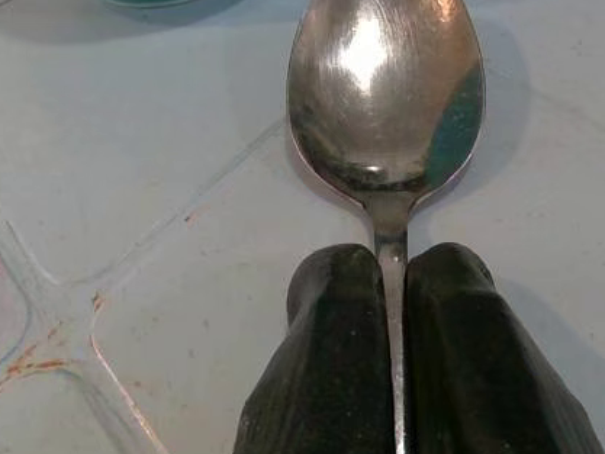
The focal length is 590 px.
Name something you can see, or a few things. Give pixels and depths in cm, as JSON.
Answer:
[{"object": "spoon", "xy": [383, 65], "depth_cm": 11.8}]

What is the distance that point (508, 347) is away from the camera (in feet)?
0.219

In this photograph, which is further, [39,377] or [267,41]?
[267,41]

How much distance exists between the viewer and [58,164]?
0.136m

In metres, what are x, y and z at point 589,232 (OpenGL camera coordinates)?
(0.056, -0.001, -0.110)

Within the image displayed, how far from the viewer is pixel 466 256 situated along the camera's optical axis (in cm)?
9.2

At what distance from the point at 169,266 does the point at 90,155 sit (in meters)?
0.039

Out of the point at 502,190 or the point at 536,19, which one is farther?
the point at 536,19

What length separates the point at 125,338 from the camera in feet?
0.356

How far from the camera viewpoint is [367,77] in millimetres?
118

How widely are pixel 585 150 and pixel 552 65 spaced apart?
0.026 m

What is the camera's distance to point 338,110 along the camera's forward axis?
119 millimetres

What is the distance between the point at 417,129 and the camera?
0.383 feet

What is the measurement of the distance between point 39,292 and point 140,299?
2.1 cm

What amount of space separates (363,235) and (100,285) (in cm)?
5.3

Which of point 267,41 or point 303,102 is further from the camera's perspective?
point 267,41

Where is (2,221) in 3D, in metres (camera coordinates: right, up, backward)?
(-0.065, 0.001, -0.128)

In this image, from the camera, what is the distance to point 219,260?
0.115 meters
